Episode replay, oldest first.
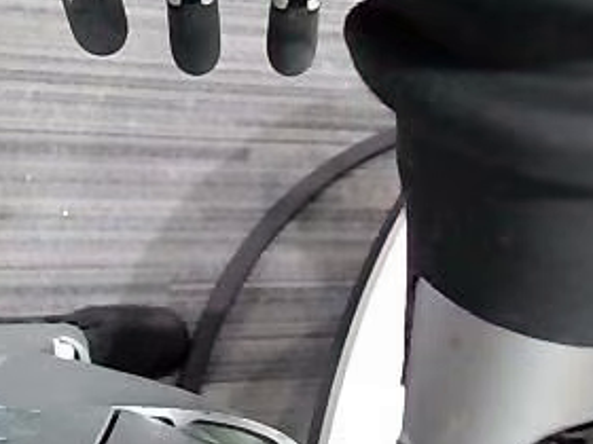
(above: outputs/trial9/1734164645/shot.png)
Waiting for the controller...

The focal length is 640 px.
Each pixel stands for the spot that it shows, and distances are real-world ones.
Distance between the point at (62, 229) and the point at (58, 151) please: approximately 0.075 m
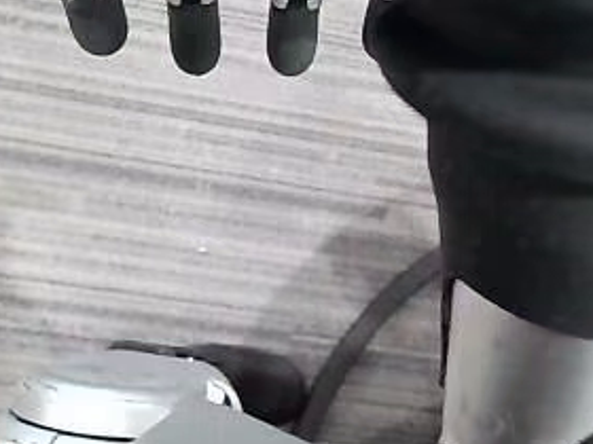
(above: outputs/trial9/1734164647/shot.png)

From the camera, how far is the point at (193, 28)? approximately 0.192 m
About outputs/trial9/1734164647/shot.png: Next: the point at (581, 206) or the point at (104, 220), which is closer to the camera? the point at (581, 206)
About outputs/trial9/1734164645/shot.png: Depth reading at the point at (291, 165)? approximately 0.659 m
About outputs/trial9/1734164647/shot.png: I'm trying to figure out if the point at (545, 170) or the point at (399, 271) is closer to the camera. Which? the point at (545, 170)
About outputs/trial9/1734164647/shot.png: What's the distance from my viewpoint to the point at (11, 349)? approximately 0.563 m
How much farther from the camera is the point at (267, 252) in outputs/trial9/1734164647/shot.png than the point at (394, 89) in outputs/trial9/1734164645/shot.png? 0.555 m
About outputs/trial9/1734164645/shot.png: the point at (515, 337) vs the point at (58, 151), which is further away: the point at (58, 151)
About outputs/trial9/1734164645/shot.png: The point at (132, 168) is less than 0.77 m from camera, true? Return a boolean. true
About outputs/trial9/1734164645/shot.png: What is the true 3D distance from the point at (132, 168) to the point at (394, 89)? approximately 0.573 m
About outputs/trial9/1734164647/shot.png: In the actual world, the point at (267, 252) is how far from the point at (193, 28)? approximately 0.436 m
